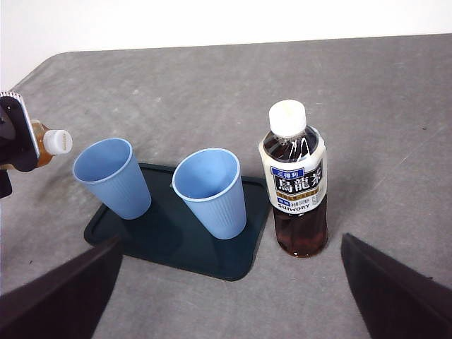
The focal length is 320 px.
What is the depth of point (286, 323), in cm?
35.2
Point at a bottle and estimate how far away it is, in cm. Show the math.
Pixel: (292, 151)
Endpoints: (267, 184), (326, 172)
Span in the image = √((326 − 267)² + (184 − 172)²) = 60 px
Real span ≈ 5.7 cm
Distance = focal length × real span ÷ span in the image = 320 × 5.7 ÷ 60 = 30.4 cm
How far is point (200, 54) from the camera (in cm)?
79.0
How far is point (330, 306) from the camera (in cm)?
35.5
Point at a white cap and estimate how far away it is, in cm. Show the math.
Pixel: (287, 114)
Endpoints: (286, 99), (289, 136)
Span in the image = √((289 − 286)² + (136 − 99)²) = 37 px
Real span ≈ 3.2 cm
Distance = focal length × real span ÷ span in the image = 320 × 3.2 ÷ 37 = 27.7 cm
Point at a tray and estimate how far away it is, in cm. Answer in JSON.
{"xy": [168, 236], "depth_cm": 45.1}
